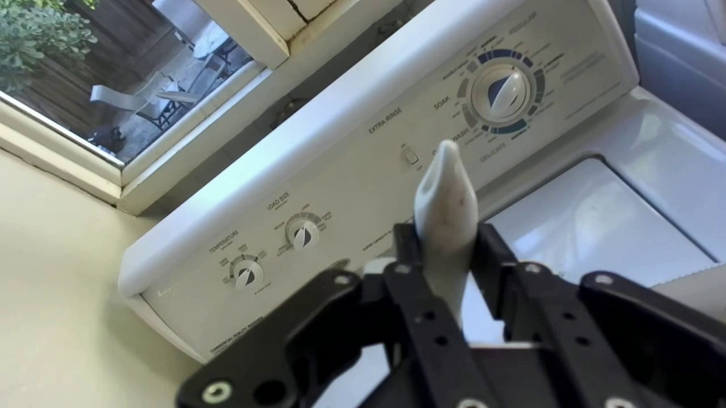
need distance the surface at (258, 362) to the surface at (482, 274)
From the surface at (258, 362) to the surface at (482, 274) it is 9.6cm.
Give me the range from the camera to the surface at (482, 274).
In this image, the depth of the surface at (482, 274) is roughly 15.7cm.
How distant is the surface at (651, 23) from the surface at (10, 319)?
A straight line from the surface at (10, 319) to the surface at (651, 23) would be 86.4cm long.
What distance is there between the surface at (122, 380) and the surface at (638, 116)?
The direct distance between the surface at (122, 380) and the surface at (638, 116) works out to 72.4cm.
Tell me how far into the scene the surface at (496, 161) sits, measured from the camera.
From where the picture was taken, the surface at (496, 161) is about 48.5cm away.
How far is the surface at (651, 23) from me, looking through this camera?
The surface at (651, 23) is at a depth of 52.8cm.
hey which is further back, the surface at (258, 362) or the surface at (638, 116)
When the surface at (258, 362) and the surface at (638, 116) are compared by camera distance, the farther is the surface at (638, 116).
